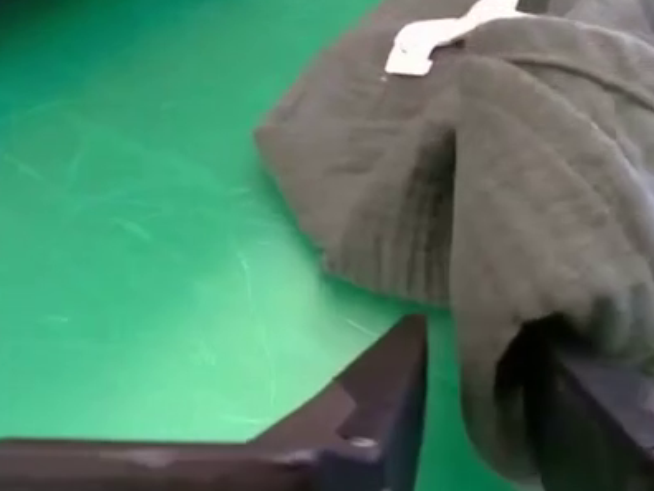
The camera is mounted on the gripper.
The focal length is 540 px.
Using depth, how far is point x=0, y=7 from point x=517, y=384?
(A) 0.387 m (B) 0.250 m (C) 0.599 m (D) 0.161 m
(B)

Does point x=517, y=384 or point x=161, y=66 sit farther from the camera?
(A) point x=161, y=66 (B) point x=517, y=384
(A)

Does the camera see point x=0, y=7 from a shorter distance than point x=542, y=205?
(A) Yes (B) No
(B)

